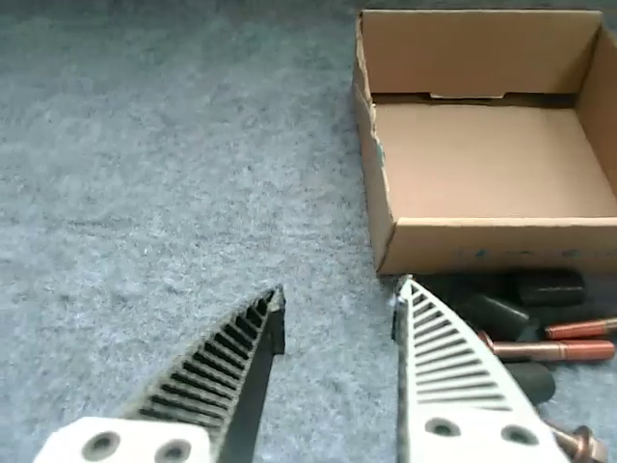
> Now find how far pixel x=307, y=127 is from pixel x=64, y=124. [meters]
0.156 m
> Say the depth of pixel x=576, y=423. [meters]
0.193 m
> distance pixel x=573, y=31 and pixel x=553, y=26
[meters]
0.013 m
